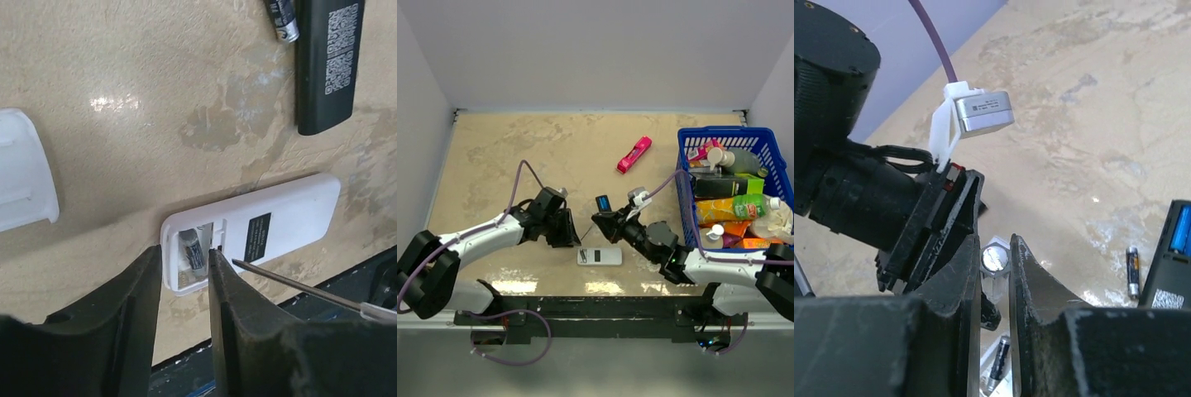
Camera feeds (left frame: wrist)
the white remote at pixel <271, 231> horizontal side vs hand - Right.
fingers to the white remote at pixel <271, 231> forward along the gripper's axis - 42 mm.
